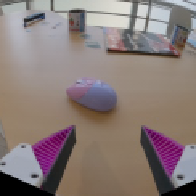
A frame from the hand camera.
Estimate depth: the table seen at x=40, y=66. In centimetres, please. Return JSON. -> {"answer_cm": 35.3}
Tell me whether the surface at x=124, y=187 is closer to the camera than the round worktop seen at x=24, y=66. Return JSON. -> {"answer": true}
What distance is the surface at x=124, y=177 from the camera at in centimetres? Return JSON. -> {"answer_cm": 18.7}
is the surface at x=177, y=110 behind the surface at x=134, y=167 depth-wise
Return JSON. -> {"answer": true}
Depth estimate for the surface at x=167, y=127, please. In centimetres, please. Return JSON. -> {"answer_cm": 24.8}
